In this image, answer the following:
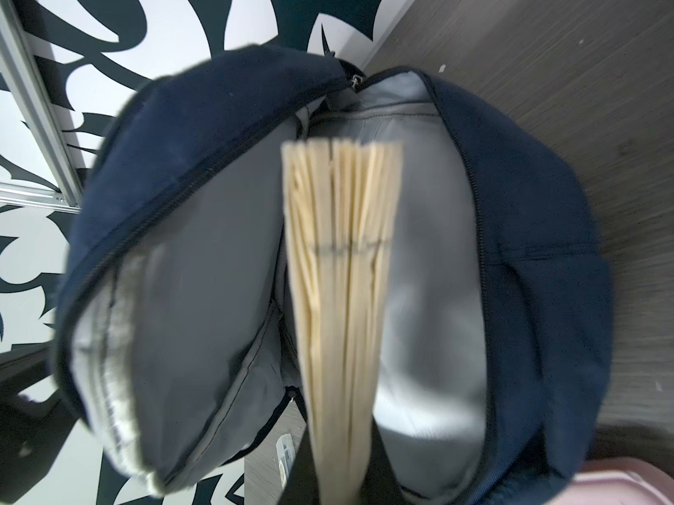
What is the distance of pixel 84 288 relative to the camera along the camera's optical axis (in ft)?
0.354

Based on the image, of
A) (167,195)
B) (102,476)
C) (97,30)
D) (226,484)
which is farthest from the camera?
(226,484)

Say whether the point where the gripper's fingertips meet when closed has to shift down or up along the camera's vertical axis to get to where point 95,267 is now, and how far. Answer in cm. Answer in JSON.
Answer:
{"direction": "up", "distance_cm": 4.6}

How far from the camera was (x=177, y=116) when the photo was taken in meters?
0.110

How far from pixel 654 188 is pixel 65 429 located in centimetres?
36.2

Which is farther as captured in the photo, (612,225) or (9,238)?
(9,238)

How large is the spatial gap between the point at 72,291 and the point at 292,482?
105 millimetres

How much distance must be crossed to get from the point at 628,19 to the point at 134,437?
1.123 ft

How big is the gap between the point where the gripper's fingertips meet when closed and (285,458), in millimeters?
472

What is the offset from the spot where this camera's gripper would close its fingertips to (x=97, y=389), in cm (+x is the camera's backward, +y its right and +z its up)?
(-2.7, -10.2, -0.3)

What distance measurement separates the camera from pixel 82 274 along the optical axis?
0.106 meters

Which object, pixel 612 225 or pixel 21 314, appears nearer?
pixel 612 225

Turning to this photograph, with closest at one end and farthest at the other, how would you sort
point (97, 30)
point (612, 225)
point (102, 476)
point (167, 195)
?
point (167, 195) < point (612, 225) < point (97, 30) < point (102, 476)

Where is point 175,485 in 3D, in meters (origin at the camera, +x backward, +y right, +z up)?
(-0.158, -0.090, -0.121)

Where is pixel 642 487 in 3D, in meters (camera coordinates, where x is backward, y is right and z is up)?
(-0.124, 0.138, -0.099)

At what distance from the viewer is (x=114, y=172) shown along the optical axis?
4.34 inches

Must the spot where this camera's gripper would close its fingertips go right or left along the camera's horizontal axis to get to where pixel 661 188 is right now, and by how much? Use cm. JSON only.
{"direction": "right", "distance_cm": 17.2}

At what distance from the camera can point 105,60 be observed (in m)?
0.413

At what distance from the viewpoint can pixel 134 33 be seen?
37.9cm

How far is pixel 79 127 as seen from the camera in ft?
1.708

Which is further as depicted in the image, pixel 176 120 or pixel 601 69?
pixel 601 69

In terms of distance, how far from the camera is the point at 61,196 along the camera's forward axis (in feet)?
2.260

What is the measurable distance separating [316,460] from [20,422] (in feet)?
0.642

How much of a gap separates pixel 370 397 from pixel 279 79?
0.138m

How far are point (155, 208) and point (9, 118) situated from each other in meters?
0.647

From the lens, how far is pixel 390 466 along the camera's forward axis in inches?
2.60

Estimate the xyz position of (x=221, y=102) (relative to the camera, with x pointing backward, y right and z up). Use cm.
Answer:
(-11.8, -4.8, 5.8)
